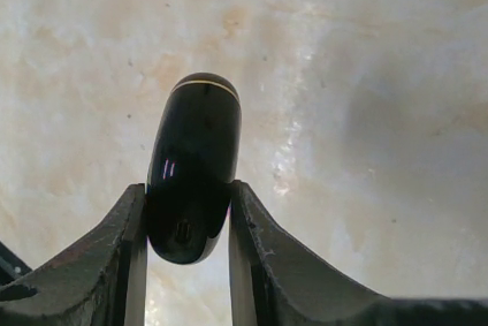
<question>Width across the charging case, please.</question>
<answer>about 0.021 m</answer>
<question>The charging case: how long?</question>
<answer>about 0.051 m</answer>
